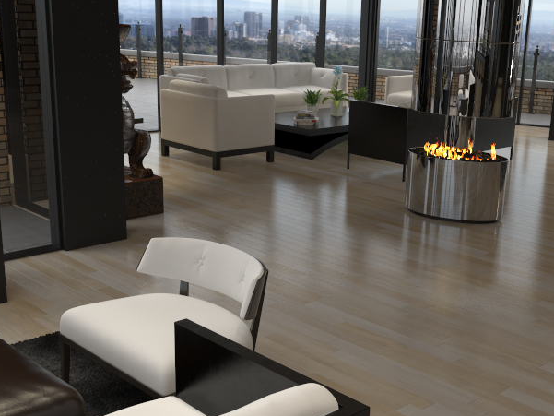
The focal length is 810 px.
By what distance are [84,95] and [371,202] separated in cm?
285

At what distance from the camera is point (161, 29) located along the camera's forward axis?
10.7 m

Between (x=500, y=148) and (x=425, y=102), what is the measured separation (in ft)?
9.82

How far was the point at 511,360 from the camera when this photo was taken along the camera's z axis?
4127 millimetres

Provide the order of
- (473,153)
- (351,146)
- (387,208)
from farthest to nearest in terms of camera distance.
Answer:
(351,146) → (387,208) → (473,153)

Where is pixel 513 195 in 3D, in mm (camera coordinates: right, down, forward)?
(2319, -128, 7827)

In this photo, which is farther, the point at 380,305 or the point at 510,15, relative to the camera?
the point at 510,15

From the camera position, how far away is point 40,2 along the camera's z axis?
5472mm

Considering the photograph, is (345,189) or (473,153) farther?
(345,189)

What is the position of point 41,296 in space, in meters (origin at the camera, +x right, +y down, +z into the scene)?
(-1.39, 0.53, 4.96)

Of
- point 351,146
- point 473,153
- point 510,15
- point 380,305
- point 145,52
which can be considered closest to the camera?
point 380,305

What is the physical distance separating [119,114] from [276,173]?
287cm

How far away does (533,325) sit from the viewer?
460 centimetres

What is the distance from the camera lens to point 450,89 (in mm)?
6549

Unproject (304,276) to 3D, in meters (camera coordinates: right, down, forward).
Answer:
(0.19, 0.45, 5.38)

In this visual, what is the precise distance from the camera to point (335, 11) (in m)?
12.8

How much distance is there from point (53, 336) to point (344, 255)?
226 centimetres

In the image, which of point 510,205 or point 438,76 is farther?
point 510,205

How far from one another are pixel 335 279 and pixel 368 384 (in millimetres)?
1529

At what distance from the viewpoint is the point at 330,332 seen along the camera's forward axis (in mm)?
4465

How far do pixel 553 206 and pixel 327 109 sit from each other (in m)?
4.21

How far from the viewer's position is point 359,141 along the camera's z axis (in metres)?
8.68

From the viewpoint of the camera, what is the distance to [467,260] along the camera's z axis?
577cm
